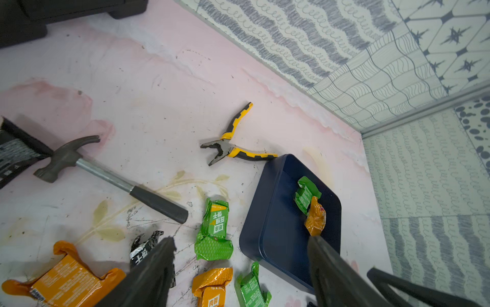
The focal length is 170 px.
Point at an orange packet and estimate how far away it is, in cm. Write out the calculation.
Location: (315, 222)
Opposite edges: (308, 214), (325, 219)
Size in the image = √((325 - 308)² + (219 - 214)²) = 18 px
Real size ≈ 3.9 cm
Depth = focal length · real size / size in the image = 170 · 3.9 / 18 = 36.8 cm
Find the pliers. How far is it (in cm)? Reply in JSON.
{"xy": [227, 149], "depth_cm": 31.5}
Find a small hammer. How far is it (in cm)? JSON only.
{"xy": [65, 158], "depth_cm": 19.1}
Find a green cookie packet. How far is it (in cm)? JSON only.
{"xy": [213, 247], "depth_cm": 24.1}
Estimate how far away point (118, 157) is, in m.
0.23
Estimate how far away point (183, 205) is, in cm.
25.9
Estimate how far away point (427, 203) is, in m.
0.58
